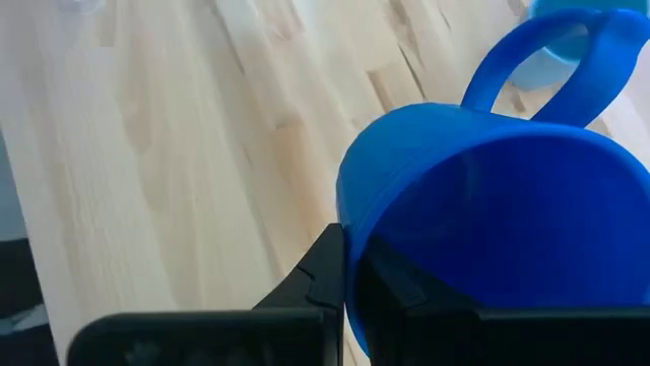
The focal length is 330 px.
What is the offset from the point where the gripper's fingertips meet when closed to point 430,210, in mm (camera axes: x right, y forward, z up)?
(37, 38, 6)

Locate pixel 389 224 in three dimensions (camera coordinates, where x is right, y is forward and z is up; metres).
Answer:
(0.029, 0.147, -0.019)

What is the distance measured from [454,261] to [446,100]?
257 mm

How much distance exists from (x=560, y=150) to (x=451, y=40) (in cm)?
29.6

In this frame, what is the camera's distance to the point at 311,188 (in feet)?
1.248

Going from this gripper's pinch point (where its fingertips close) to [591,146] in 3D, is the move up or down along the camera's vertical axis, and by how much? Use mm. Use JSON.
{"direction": "up", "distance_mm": 28}

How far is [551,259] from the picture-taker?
0.384ft

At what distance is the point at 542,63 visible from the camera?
0.931 feet

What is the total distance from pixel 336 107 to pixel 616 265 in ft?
1.014

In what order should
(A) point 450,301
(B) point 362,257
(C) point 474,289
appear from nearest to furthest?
(A) point 450,301, (B) point 362,257, (C) point 474,289

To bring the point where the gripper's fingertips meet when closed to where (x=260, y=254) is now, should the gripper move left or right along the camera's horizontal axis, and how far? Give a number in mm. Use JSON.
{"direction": "left", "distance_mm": 56}

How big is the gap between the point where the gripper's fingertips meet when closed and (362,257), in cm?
2.3

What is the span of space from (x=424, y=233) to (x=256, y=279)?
13.7cm

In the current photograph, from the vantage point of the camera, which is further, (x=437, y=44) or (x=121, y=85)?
(x=437, y=44)

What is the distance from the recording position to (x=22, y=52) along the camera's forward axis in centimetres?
28.3

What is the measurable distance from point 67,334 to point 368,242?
30.1 cm

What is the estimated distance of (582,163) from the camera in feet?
0.323

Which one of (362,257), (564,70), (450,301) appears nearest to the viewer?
(450,301)

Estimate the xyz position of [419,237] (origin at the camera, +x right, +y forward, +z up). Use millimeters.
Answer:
(43, 148, -25)

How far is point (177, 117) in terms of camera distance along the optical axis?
0.252 meters

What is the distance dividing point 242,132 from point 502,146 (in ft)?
1.059

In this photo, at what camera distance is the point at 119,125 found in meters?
0.261

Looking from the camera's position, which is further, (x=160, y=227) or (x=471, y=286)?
(x=160, y=227)

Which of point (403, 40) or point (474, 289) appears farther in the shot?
point (403, 40)

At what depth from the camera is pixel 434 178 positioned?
0.144 m

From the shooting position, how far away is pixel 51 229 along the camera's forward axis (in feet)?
0.884

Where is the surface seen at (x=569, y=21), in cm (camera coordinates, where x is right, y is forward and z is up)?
(7.4, 9.9, 4.8)
